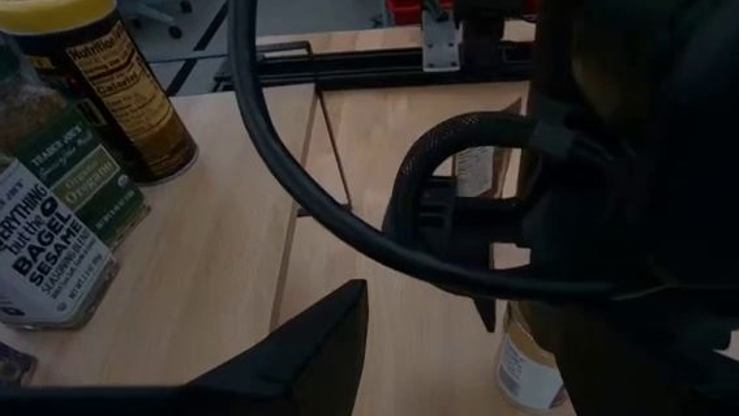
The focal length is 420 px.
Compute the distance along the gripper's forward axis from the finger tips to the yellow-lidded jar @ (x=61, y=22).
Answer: Approx. 12.0cm
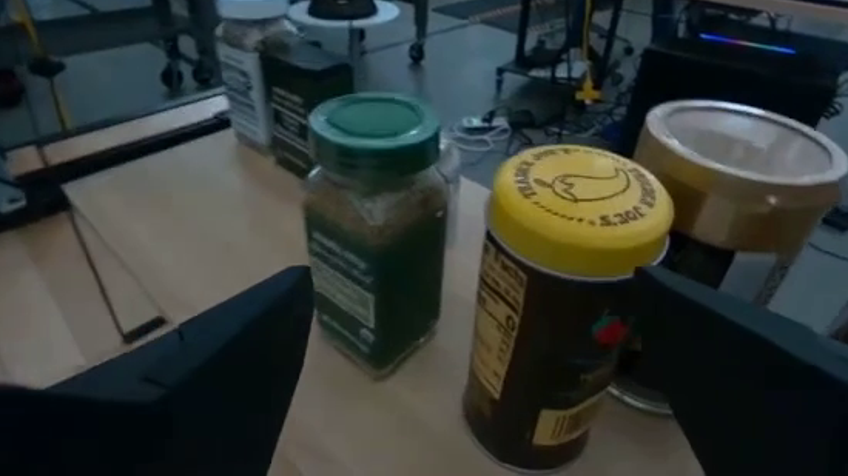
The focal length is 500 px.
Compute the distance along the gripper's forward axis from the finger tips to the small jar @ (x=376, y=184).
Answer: Approx. 6.2cm
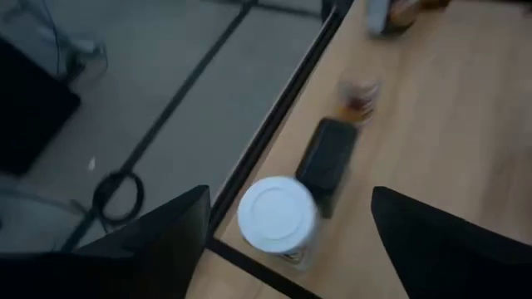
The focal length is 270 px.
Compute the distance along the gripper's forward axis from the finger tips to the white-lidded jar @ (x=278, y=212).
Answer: Approx. 3.5cm
